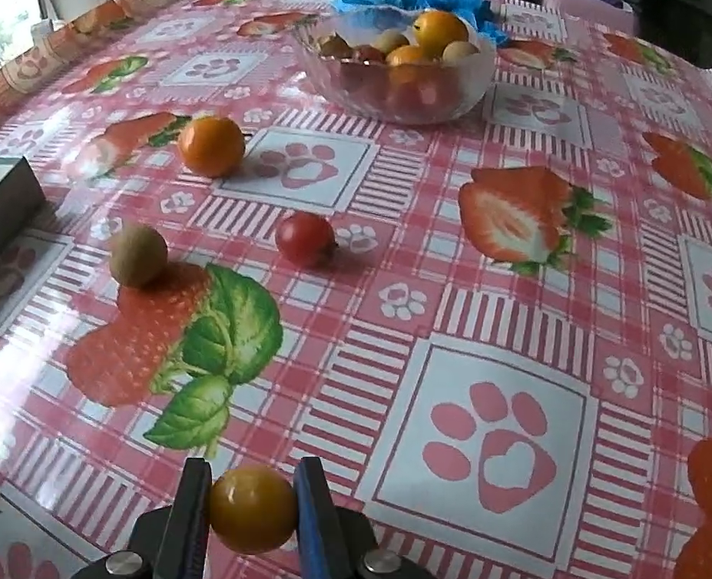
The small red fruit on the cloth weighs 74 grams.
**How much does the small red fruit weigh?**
The small red fruit weighs 74 grams.

**Looking at this photo, what's the depth of pixel (234, 349) in cm?**
17.2 cm

**Find the distance between the yellow tomato located at (252, 511) and the camera. Measure in cm.**
9.2 cm

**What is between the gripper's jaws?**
A small yellow-orange round fruit.

**Let me know the depth of pixel (551, 475). Measure in cm.**
13.9 cm

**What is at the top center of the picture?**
It is a clear bowl holding small round fruits.

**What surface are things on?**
A table with a patterned pink and white cloth.

**Please estimate how far pixel (483, 122) lies from the yellow tomato located at (252, 511). Measure in cm.**
26.4 cm

